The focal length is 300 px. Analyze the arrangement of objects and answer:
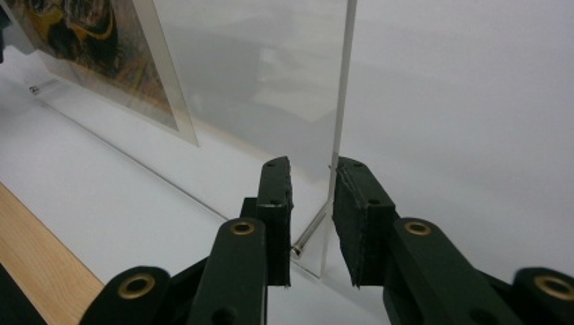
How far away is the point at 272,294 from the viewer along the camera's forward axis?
14.9 cm

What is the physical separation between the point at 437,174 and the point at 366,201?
120 millimetres

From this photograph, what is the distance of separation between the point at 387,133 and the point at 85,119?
25.5cm

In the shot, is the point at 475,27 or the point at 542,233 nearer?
the point at 542,233

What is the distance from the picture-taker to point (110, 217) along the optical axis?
193 mm

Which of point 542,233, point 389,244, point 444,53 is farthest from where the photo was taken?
point 444,53

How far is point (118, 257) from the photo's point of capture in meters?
0.175

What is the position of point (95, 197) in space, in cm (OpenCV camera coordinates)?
(-13.4, 2.4, 20.6)

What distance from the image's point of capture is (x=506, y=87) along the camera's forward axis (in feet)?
0.678

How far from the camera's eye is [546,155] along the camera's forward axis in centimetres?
17.0

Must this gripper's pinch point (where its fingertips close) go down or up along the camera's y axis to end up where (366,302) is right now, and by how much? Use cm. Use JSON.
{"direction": "down", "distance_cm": 6.1}

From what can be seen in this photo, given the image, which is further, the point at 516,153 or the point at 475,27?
the point at 475,27

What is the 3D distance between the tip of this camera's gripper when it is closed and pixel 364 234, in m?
0.041

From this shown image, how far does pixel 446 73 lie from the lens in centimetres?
22.5

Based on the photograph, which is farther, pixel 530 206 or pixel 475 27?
pixel 475 27

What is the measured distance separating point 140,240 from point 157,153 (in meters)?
0.069

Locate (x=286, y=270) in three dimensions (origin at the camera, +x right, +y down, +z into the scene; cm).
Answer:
(0.0, 3.0, 8.1)

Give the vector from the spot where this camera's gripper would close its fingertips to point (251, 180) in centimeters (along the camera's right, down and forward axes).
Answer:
(-3.2, 0.6, 8.3)

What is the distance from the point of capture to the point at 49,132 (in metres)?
0.261

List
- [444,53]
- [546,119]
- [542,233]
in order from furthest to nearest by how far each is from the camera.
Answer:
[444,53] → [546,119] → [542,233]

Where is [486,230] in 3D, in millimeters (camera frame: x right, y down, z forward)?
(102, 35, 149)

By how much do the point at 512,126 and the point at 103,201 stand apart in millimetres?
275

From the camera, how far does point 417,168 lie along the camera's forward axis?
0.583 feet

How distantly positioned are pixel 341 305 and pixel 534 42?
0.251 meters

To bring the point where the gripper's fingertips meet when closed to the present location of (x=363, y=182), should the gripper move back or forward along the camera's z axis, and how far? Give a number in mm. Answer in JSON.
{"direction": "back", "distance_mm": 27}

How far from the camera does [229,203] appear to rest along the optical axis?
0.606 ft
